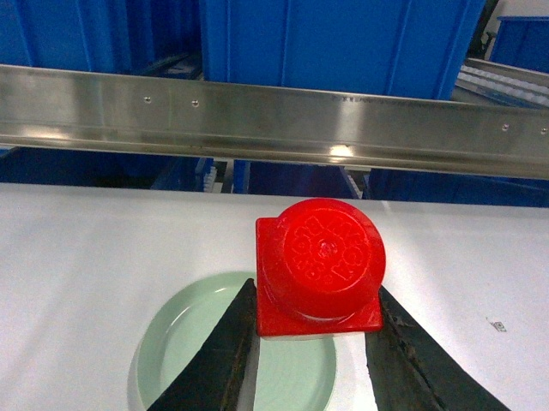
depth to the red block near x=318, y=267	7.4cm
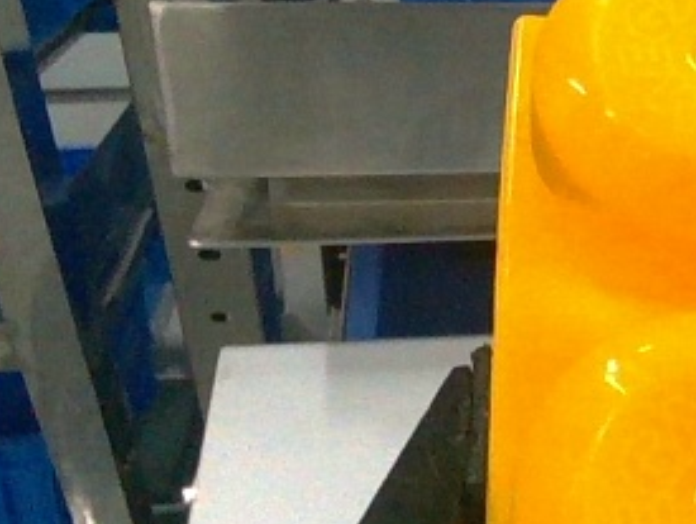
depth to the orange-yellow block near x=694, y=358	6.5cm
